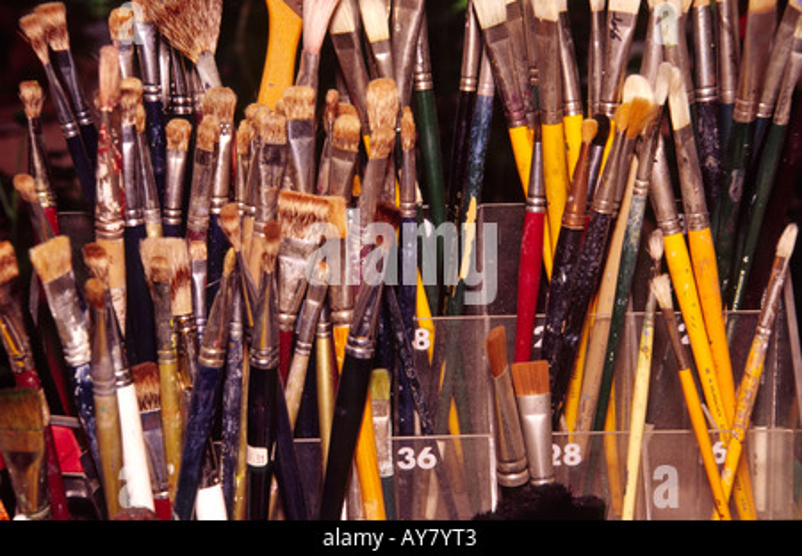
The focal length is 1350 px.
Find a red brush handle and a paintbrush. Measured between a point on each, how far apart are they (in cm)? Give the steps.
Red brush handle: at (528, 284), depth ≈ 101.6 cm
Paintbrush: at (758, 359), depth ≈ 97.2 cm
Gap in the image plane ≈ 17.0 cm
Depth gap = 101.6 − 97.2 = 4.4 cm
Distance = √(gap in the image plane² + depth gap²) = √(17.0² + 4.4²) = 17.6 cm
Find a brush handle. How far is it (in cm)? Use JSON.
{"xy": [196, 439], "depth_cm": 92.7}
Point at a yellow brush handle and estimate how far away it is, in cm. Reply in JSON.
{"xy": [555, 177], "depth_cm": 101.2}
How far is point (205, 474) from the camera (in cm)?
94.0
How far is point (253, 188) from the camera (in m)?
0.968
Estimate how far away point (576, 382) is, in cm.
102.4
